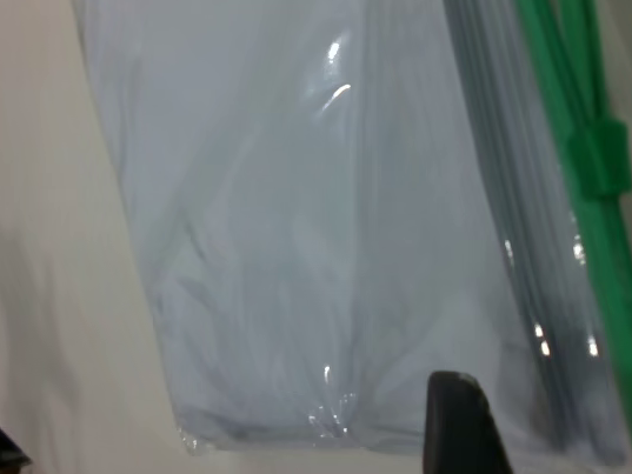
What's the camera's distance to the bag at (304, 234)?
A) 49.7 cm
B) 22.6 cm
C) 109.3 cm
B) 22.6 cm
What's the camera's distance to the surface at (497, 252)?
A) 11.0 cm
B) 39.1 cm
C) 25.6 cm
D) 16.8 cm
D) 16.8 cm
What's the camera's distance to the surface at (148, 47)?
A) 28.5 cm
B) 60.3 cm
A) 28.5 cm
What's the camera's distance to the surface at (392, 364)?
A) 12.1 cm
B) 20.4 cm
B) 20.4 cm
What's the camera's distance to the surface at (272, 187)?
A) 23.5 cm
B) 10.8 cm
A) 23.5 cm
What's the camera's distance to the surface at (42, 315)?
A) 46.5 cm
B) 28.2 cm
A) 46.5 cm
